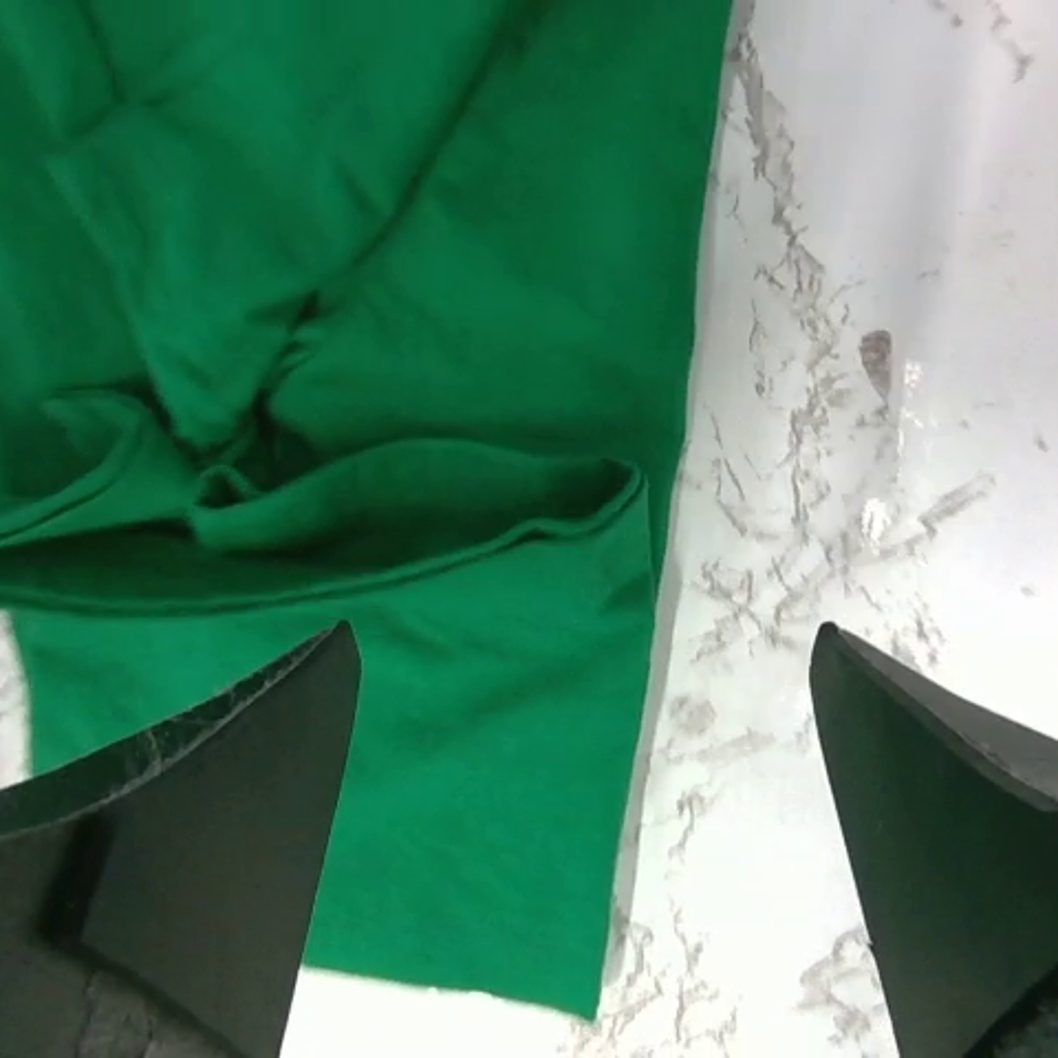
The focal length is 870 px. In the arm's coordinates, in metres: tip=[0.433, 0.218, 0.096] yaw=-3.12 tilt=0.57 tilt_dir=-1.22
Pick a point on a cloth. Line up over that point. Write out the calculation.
Cloth: pixel (311, 287)
Where the gripper would land: (635, 539)
Gap right in the picture ≈ -0.073 m
Gap up in the picture ≈ 0.058 m
Picture right, in the arm's axes = (cos(yaw), sin(yaw)) = (cos(-3.12), sin(-3.12)) = (-1.000, -0.022)
Picture up, in the arm's axes = (-sin(yaw), cos(yaw)) = (0.022, -1.000)
Move = gap right × picture right + gap up × picture up = -0.073 × (-1.000, -0.022) + 0.058 × (0.022, -1.000) = (0.074, -0.056) m
New position = tip + move = (0.433, 0.218) + (0.074, -0.056) = (0.507, 0.162) m
Distance to move = √(0.074² + (-0.056)²) = 0.093 m
Lined up already (within 0.02 m)? 0.093 ≥ 0.02, so no
